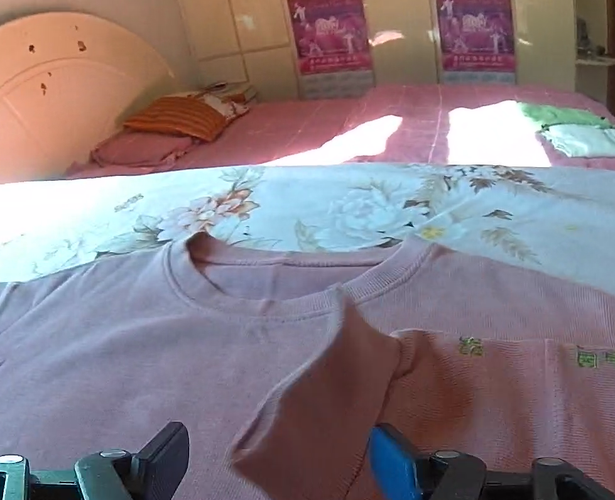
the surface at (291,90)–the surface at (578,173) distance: 2.27 meters
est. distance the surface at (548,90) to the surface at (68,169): 1.96 meters
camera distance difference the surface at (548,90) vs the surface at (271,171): 1.26 meters
